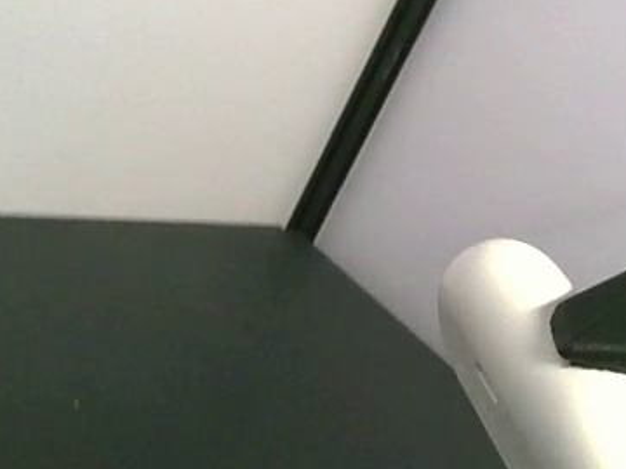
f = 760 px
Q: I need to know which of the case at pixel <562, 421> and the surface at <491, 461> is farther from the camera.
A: surface at <491, 461>
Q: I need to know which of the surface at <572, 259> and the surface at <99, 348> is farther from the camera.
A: surface at <572, 259>
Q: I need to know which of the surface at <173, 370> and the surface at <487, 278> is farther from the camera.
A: surface at <173, 370>
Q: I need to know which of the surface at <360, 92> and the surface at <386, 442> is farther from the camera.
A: surface at <360, 92>
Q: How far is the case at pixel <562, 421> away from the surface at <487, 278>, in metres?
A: 0.033
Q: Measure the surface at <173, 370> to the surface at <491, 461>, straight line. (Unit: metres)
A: 0.276
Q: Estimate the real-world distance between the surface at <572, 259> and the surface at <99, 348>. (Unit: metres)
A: 0.432
